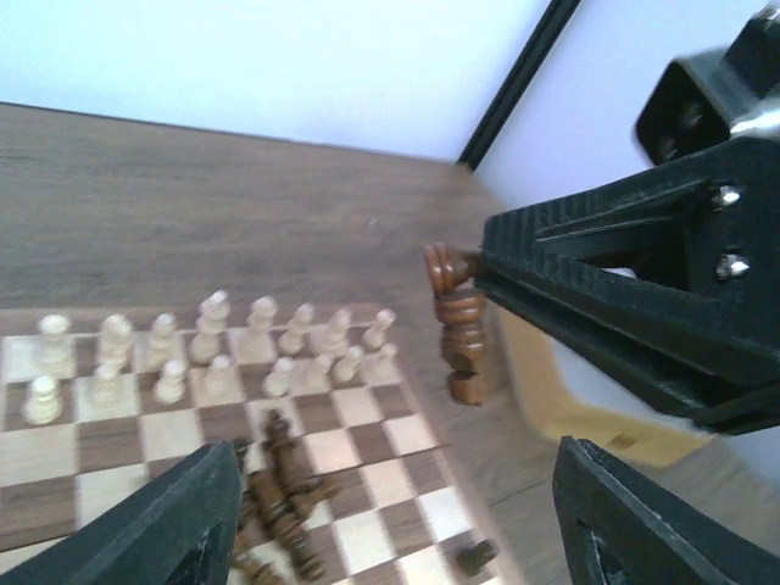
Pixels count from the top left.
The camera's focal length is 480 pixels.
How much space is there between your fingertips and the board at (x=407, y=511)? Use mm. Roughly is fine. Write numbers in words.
two hundred twenty-eight millimetres

